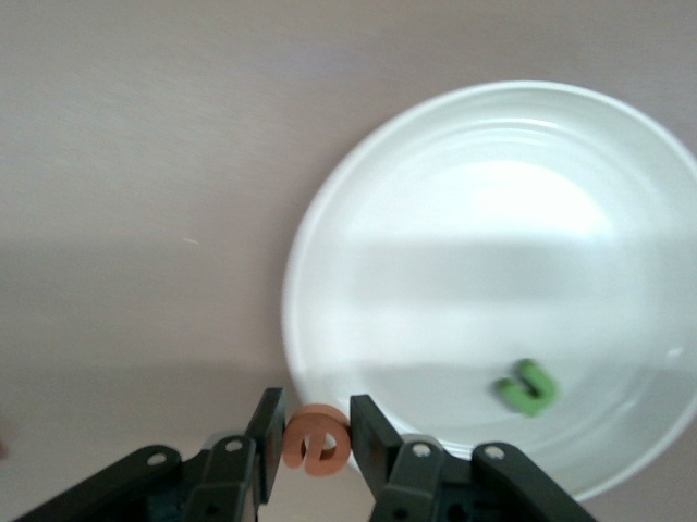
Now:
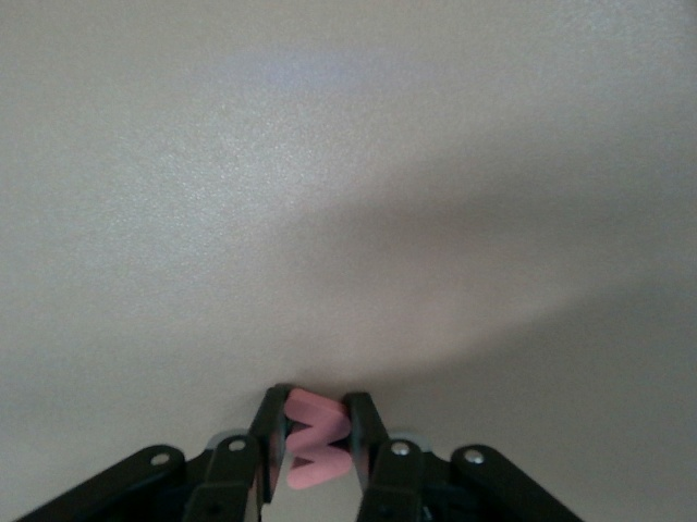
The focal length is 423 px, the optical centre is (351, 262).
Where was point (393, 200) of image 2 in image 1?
[43, 319]
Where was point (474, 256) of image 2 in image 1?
[83, 373]
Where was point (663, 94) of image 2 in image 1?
[221, 326]
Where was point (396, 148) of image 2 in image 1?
[55, 289]
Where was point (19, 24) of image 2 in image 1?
out of view
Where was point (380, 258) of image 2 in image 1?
[22, 351]
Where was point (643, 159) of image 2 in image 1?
[200, 358]
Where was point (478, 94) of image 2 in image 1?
[116, 280]
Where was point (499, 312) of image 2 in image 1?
[89, 412]
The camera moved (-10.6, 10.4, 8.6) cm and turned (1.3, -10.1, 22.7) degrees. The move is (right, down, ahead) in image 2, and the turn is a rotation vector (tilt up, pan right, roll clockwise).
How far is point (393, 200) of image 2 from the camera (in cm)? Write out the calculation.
In image 1: (43, 319)
Lens distortion: small
With the camera's turn undone = (43, 319) rotated by (-1.3, 10.1, -22.7) degrees = (184, 413)
Parallax in y = 413 − 200 = 213 px
Pixels from centre = 413 − 262 = 151 px
Depth = (focal length × move down − pixels from centre × move ahead) / parallax = (423 × 10.4 − 151 × 8.6) / 213 = (4399.2 − 1298.6) / 213 = 3100.6 / 213 = 14.6 cm
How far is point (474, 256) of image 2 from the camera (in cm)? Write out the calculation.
In image 1: (83, 373)
Lens distortion: small
With the camera's turn undone = (83, 373) rotated by (-1.3, 10.1, -22.7) degrees = (233, 449)
Parallax in x = 233 − 474 = -241 px
Pixels from centre = 233 − 351 = -118 px
Depth = (focal length × move right − pixels from centre × move ahead) / parallax = (423 × (-10.6) − (-118) × 8.6) / (-241) = (-4483.8 − (-1014.8)) / (-241) = -3469 / (-241) = 14.4 cm
